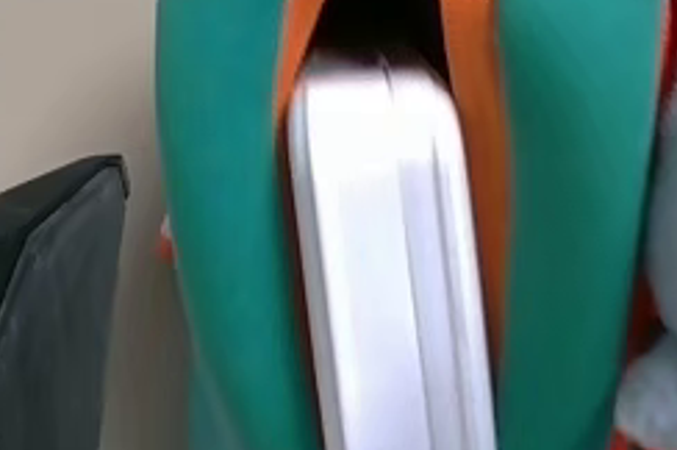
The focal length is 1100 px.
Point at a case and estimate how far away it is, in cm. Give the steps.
Location: (389, 287)
Edges: (309, 311), (482, 289)
Span in pixels = sqrt((482 - 309)**2 + (311 - 289)**2) = 174 px
Real span ~ 2.9 cm
Depth = focal length * real span / span in pixels = 1100 * 2.9 / 174 = 18.3 cm
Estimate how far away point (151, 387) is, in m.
0.375
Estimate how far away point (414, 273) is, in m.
0.180
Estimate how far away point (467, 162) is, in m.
0.180
